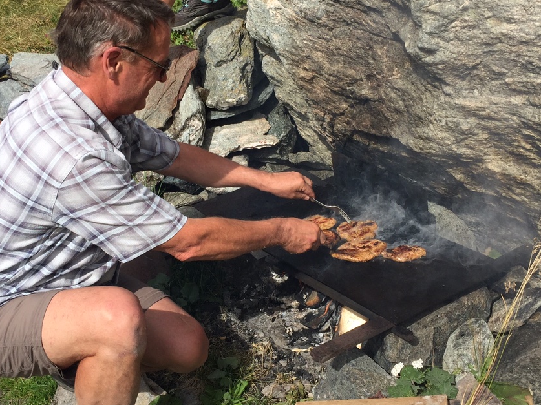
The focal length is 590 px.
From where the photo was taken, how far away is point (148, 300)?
3199mm

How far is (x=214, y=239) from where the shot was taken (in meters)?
2.74

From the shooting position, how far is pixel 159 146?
3.39 m

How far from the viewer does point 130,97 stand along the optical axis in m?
2.72

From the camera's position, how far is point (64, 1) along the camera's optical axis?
701 cm

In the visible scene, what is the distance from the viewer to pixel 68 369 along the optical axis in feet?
9.51

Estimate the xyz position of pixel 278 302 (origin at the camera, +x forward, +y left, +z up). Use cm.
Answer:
(406, -5, -69)

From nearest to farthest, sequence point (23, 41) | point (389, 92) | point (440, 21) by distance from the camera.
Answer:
point (440, 21)
point (389, 92)
point (23, 41)

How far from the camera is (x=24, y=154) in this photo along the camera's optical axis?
2498mm

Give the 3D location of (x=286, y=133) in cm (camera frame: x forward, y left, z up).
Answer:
(492, -13, 57)

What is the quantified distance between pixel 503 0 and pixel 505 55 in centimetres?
27

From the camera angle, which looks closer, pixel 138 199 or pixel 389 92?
pixel 138 199

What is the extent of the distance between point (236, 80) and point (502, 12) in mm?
2410

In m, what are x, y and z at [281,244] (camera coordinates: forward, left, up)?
(3.06, -0.06, -0.22)

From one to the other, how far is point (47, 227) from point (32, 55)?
3011 mm

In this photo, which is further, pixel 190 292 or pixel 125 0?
pixel 190 292

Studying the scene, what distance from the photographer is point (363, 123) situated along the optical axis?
4.00 metres

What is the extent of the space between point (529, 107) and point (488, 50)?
355 millimetres

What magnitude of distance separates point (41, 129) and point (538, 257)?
2.62 metres

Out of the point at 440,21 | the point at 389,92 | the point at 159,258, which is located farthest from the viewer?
the point at 159,258

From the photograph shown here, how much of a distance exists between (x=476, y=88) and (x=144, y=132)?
1802mm

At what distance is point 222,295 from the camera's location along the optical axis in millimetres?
4151

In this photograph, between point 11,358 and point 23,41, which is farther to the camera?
point 23,41
